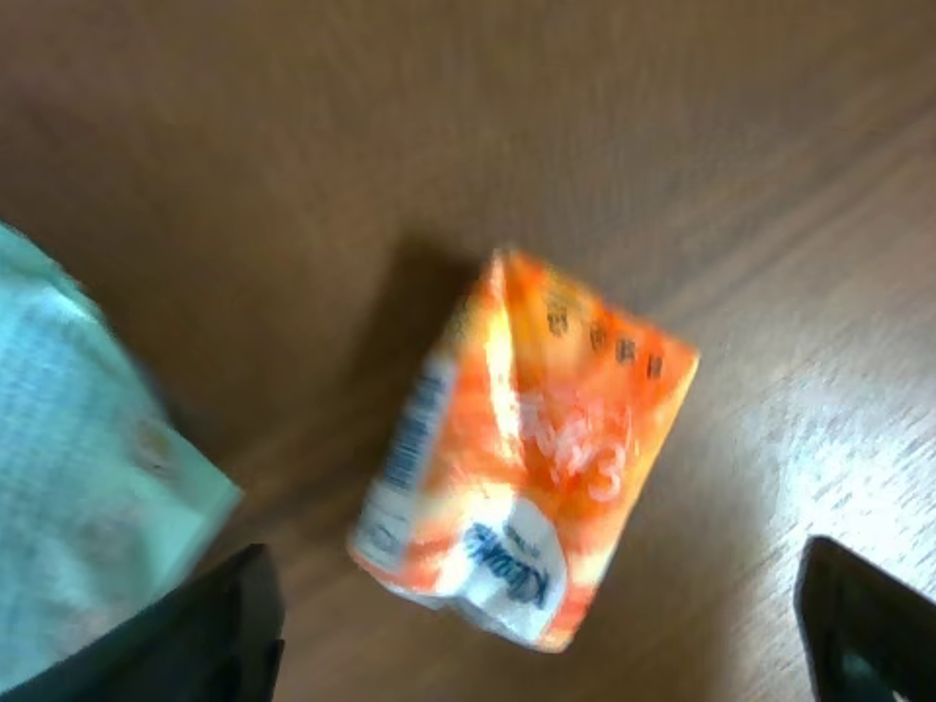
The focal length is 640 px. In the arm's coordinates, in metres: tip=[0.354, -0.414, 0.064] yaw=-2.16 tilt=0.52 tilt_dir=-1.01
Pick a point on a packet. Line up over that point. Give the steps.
Packet: at (544, 405)
Spot straight below the gripper: (496, 512)
Gap right in the image ≈ 0.009 m
Gap up in the image ≈ 0.022 m
Image right, in the arm's axes = (cos(yaw), sin(yaw)) = (cos(-2.16), sin(-2.16)) = (-0.556, -0.831)
Image up, in the arm's axes = (-sin(yaw), cos(yaw)) = (0.831, -0.556)
Move = gap right · image right + gap up · image up = 0.009 · (-0.556, -0.831) + 0.022 · (0.831, -0.556) = (0.013, -0.020) m
New position = tip + move = (0.354, -0.414) + (0.013, -0.020) = (0.367, -0.434) m
Length of the move = √(0.013² + (-0.020)²) = 0.024 m
Lined up before the move (within 0.02 m)? 0.024 ≥ 0.02, so no
